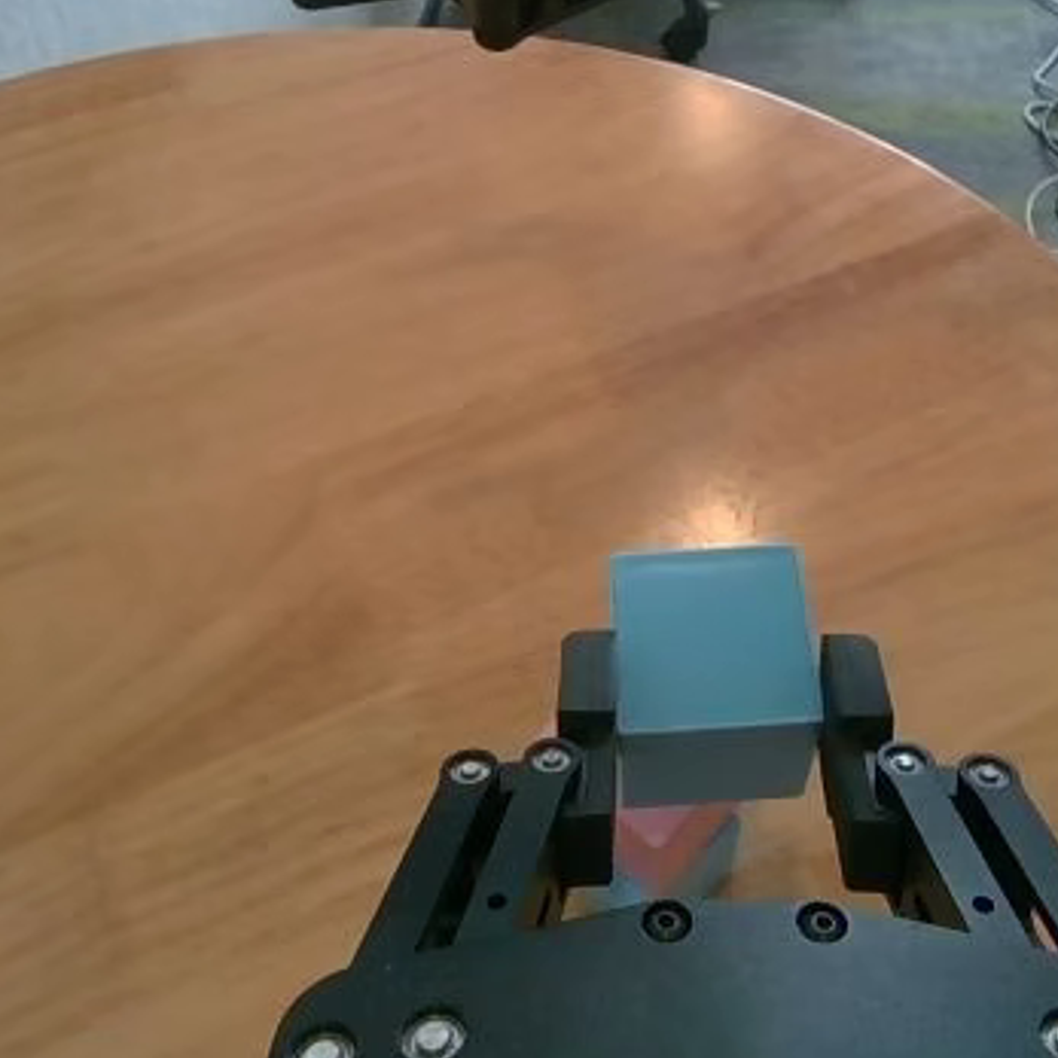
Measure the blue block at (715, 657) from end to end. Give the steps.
True size ≈ 3.8 cm
Endpoints: (710, 549), (723, 799)
Size in the image = √((723 − 710)² + (799 − 549)²) = 250 px
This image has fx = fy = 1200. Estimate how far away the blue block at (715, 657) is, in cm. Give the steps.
Distance = focal length × true size / size in the image = 1200 × 3.8 / 250 = 18.2 cm
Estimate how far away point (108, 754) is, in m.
0.28
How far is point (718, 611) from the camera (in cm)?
18.1
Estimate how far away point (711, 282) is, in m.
0.38
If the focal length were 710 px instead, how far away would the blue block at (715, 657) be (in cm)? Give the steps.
Distance = focal length × true size / size in the image = 710 × 3.8 / 250 = 10.8 cm
